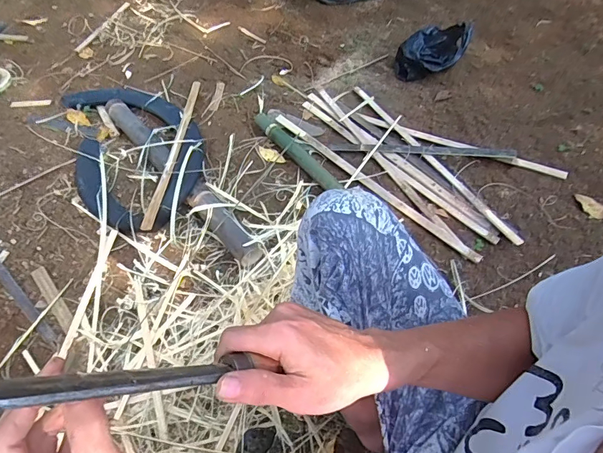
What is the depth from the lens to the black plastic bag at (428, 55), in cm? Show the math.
Edge pixels: (394, 63), (472, 35)
True size parallel to the image plane ≈ 27.4 cm
Size in the image = √((472 - 394)² + (63 - 35)²) = 83 px
Focal length ≈ 400 px
Distance from the camera = focal length · true size / size in the image = 400 · 27.4 / 83 = 132.0 cm
